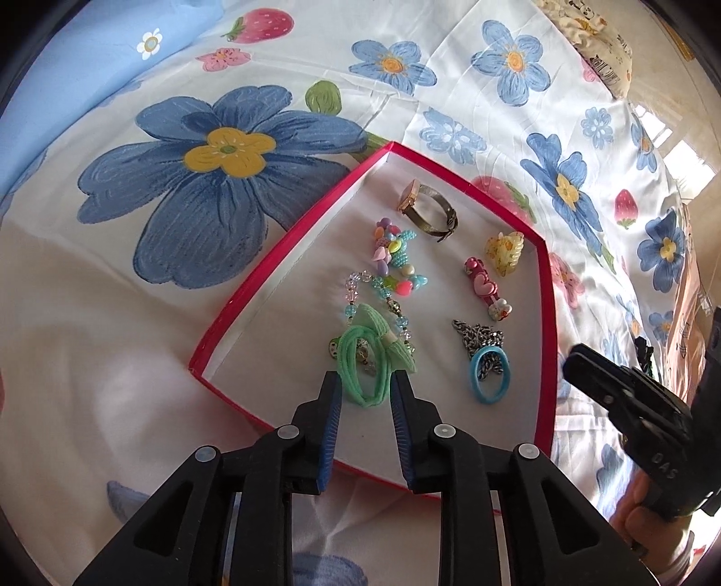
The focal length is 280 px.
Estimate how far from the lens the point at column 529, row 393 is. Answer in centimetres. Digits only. 18.6
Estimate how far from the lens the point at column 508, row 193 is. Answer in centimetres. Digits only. 32.8
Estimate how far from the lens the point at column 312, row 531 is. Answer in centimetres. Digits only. 8.8
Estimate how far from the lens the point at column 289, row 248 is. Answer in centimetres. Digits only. 16.1
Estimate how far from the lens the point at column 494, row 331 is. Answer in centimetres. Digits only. 19.4
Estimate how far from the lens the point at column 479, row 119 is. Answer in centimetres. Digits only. 37.2
